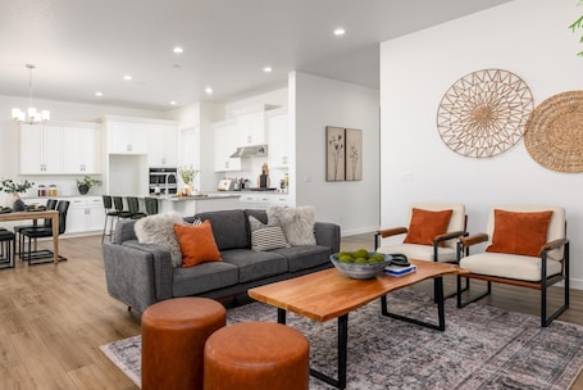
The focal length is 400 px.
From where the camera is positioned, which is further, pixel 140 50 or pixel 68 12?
pixel 140 50

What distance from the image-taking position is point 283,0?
13.5ft

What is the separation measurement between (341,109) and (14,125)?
6.53 meters

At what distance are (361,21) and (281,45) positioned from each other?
1.18 m

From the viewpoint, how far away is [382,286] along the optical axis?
2.74m

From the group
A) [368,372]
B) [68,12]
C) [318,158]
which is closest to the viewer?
[368,372]

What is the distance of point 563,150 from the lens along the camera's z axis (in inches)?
171

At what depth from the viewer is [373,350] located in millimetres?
2870

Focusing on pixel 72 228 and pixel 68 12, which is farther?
pixel 72 228

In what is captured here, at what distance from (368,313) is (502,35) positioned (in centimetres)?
338

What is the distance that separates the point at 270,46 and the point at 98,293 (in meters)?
3.83

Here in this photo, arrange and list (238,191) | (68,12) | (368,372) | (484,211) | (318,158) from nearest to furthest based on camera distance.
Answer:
(368,372) → (68,12) → (484,211) → (318,158) → (238,191)

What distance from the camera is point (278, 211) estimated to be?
4.43 meters

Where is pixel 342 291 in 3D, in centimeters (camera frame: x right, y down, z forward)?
(31, 60, 261)

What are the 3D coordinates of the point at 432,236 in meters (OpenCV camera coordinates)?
(1.44, 0.42, 4.40)

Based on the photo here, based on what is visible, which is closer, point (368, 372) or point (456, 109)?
point (368, 372)

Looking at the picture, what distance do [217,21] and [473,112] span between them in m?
3.15

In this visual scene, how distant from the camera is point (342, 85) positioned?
7.74 meters

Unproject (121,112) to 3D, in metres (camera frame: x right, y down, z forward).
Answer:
(-4.13, -2.00, 9.25)

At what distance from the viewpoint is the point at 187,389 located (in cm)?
205

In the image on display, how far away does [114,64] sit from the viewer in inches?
233

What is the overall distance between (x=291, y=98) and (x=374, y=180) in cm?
277

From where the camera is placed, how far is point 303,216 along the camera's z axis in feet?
14.6
